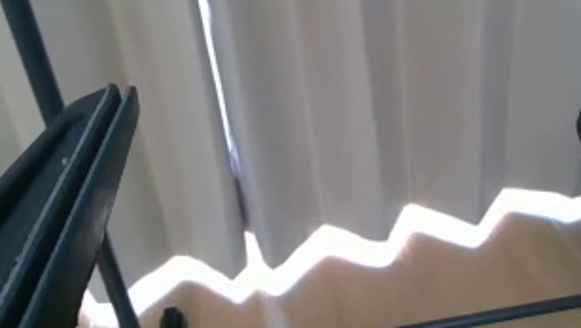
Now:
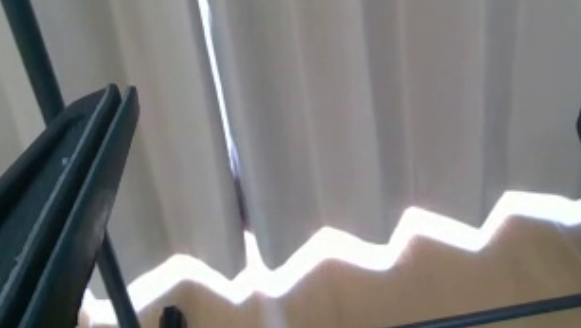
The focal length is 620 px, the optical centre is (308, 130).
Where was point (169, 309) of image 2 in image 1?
[169, 311]
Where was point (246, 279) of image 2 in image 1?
[247, 278]
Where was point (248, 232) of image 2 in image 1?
[249, 231]
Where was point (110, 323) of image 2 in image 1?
[111, 326]
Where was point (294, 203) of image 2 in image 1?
[294, 202]
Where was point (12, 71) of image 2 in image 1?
[11, 72]
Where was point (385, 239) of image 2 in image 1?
[384, 237]
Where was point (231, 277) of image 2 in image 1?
[232, 277]
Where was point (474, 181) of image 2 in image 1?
[471, 178]
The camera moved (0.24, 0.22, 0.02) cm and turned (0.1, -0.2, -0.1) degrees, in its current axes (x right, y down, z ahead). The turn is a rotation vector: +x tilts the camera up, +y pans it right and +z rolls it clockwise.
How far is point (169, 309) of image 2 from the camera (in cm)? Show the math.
Match in image 1: (169, 311)
Lens distortion: small
Without the rotation = (169, 311) rotated by (-0.1, 0.2, 0.1) degrees = (171, 312)
Disparity in y = 312 - 309 = 3 px, too small to triangulate
Depth by eye ≈ 94.5 cm
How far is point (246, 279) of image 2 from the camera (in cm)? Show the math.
Match in image 1: (247, 278)
Lens distortion: small
Without the rotation = (247, 278) rotated by (-0.1, 0.2, 0.1) degrees = (249, 279)
Disparity in x = 249 - 246 = 3 px, too small to triangulate
Depth by eye ≈ 101.6 cm
